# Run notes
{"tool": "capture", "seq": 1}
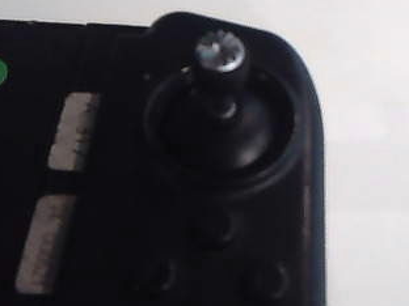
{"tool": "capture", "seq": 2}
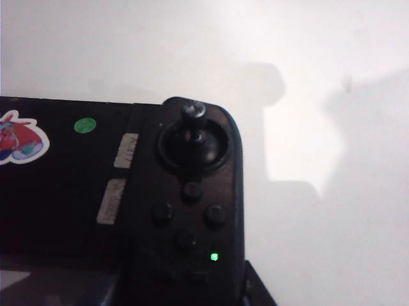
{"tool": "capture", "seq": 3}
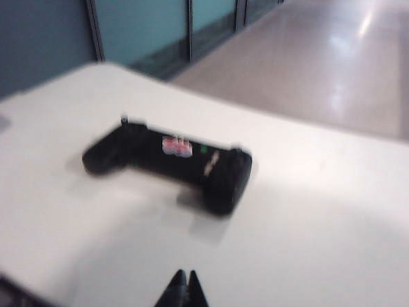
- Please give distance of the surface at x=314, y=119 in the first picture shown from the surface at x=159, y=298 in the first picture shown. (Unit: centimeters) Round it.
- I get 5 cm.
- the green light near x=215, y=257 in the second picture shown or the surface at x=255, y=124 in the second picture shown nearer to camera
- The green light near x=215, y=257 in the second picture shown, by the look of it.
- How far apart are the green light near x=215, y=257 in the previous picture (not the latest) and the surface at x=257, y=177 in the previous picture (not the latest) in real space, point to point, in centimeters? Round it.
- My estimate is 8 cm.
